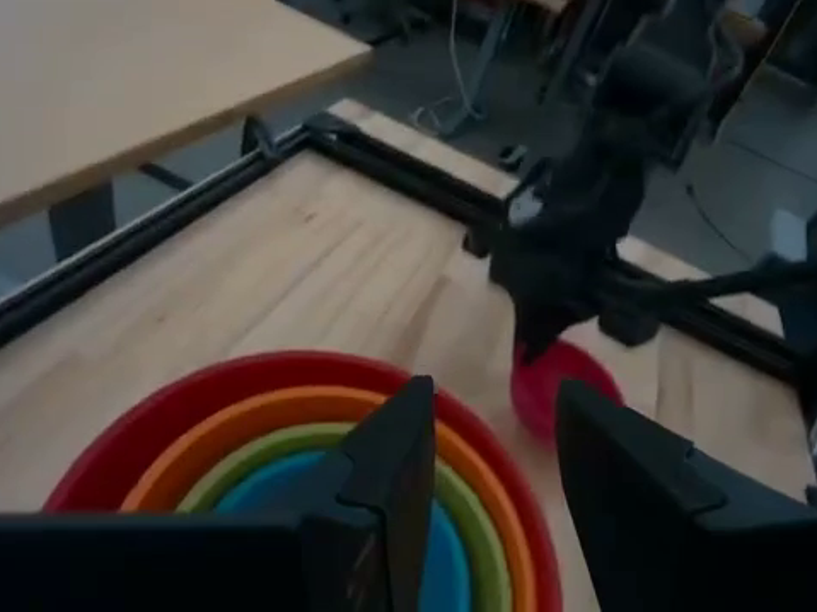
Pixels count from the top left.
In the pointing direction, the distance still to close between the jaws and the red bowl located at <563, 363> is 38 cm.
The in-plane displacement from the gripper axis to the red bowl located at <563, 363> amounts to 9 cm to the right and 17 cm down.
